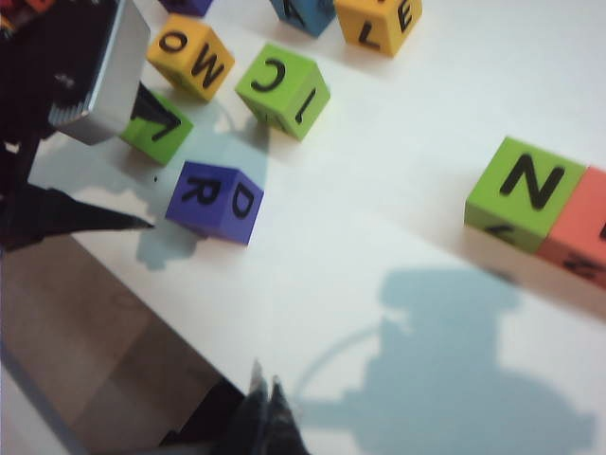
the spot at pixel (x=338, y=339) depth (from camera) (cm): 31.7
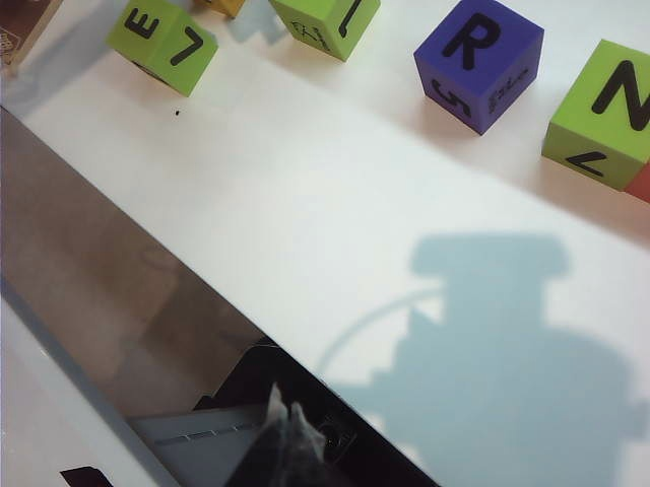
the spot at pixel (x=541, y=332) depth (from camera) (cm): 27.0
